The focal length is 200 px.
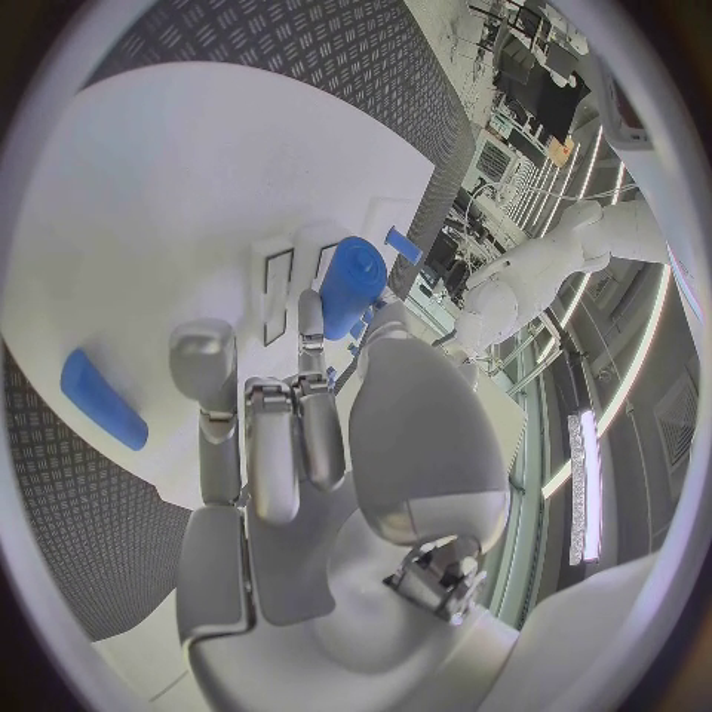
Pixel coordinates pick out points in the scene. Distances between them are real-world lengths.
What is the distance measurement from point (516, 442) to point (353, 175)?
1617 millimetres

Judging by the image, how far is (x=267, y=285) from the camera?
9.6 cm

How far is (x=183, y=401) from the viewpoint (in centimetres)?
9.4

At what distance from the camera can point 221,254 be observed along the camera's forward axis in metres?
0.075

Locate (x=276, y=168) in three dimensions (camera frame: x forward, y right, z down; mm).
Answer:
(73, -33, -69)

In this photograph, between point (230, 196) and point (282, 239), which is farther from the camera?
point (282, 239)

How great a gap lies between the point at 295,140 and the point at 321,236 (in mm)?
48

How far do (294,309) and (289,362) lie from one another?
0.072m

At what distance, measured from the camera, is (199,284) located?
0.072m

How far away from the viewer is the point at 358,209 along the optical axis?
143mm

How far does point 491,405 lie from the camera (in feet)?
3.838

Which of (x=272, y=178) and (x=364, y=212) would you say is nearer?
(x=272, y=178)

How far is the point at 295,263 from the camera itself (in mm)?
105

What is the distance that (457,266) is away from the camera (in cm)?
154.3

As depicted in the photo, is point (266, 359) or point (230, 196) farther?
point (266, 359)

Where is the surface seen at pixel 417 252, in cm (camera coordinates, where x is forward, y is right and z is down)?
(19.8, 7.4, -8.9)

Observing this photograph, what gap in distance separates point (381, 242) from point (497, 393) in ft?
4.764
